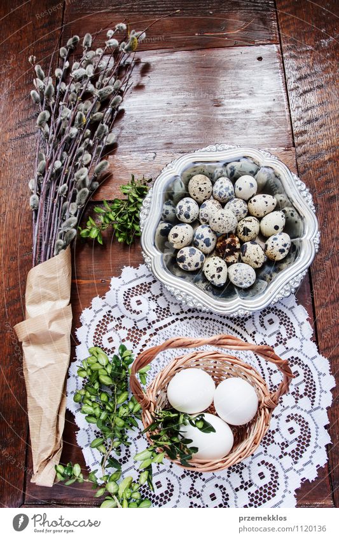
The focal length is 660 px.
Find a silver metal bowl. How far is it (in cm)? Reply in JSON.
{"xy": [269, 272], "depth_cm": 73.6}
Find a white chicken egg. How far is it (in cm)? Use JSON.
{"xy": [210, 439], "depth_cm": 66.8}
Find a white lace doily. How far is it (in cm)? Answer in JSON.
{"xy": [290, 418], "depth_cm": 73.1}
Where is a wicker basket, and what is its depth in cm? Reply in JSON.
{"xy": [218, 374], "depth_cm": 71.5}
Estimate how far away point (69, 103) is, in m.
0.795
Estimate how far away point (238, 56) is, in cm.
81.9
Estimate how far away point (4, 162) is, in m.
0.816
